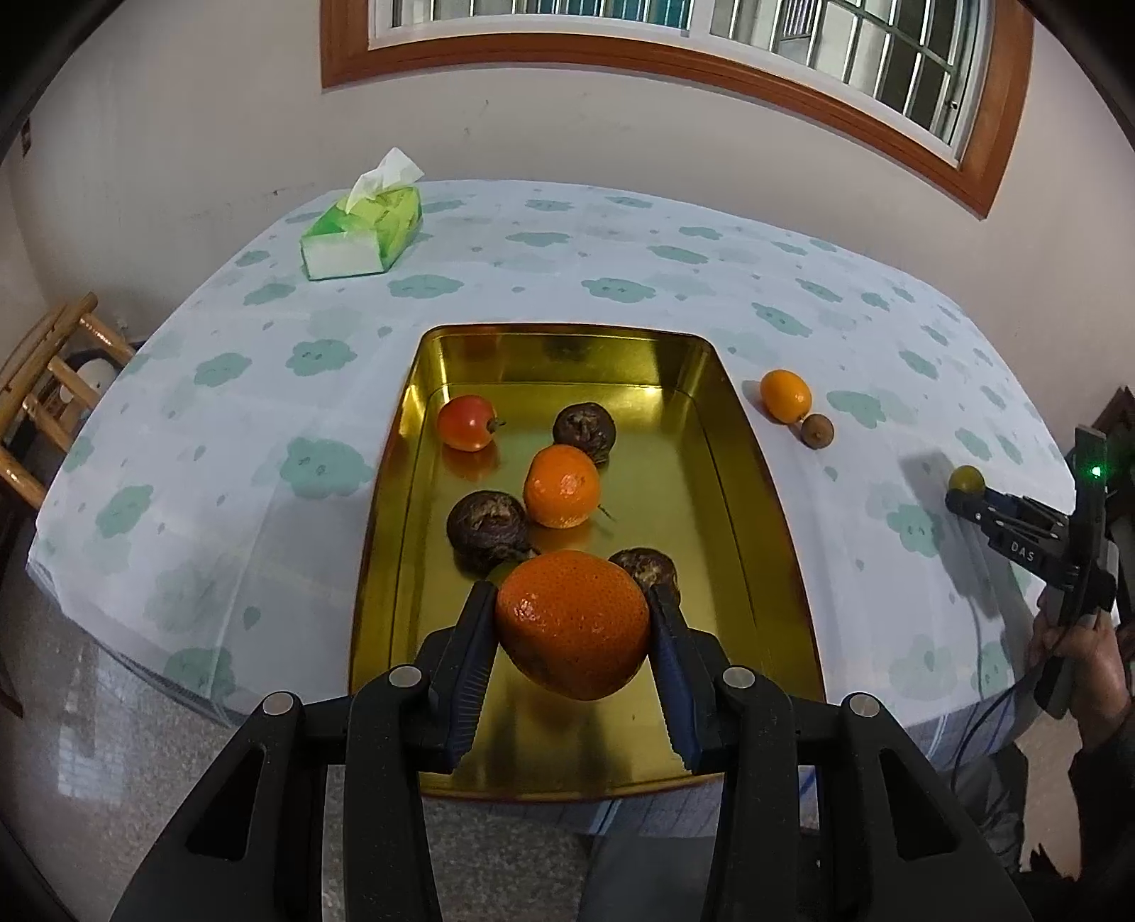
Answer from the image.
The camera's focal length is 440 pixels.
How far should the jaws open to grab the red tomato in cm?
3.2

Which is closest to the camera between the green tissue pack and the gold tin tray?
gold tin tray

